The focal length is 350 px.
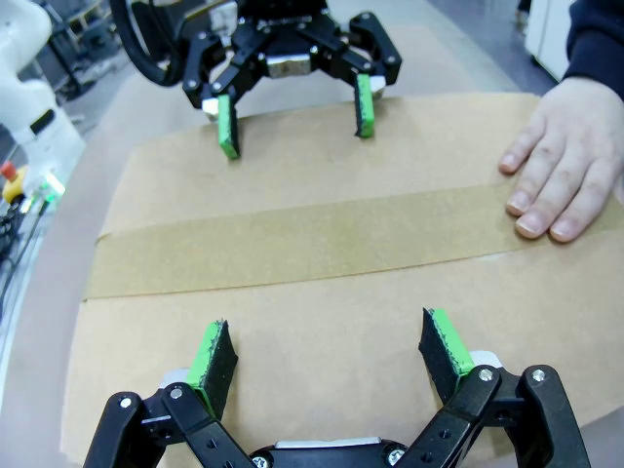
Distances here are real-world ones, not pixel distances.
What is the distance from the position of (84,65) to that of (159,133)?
3.445 metres

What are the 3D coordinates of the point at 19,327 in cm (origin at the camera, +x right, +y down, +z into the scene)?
(-33.1, 9.9, 29.2)

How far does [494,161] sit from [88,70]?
11.979 feet

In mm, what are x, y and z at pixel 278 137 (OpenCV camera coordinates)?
(-24, -68, 236)

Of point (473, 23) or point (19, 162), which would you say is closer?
point (19, 162)

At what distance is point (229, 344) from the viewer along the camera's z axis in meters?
0.133

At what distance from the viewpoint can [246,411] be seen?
13.0cm

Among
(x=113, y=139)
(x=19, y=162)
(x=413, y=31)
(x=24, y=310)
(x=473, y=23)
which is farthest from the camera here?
(x=473, y=23)

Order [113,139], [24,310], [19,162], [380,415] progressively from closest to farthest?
[380,415] < [24,310] < [113,139] < [19,162]

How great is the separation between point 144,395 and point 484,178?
0.216 m

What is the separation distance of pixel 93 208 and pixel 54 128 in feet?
0.850

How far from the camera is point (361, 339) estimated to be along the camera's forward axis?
145 millimetres

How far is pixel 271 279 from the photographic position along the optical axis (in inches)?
6.57

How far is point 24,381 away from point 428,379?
1.227 ft

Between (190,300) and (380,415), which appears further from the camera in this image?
(190,300)

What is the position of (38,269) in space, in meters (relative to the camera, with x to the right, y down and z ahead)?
(-0.331, 0.037, 0.338)

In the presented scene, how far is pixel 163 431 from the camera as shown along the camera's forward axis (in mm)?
88

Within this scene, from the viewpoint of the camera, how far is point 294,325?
0.498 ft

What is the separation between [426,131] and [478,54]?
2385 millimetres

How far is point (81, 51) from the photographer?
270.1 cm

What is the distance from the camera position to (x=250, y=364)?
0.469 ft

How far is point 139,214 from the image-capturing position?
0.207m
